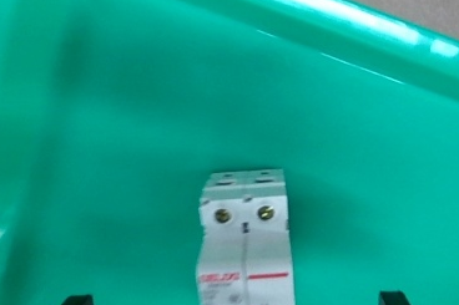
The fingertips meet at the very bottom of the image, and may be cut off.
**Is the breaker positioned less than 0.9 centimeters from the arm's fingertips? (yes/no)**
No

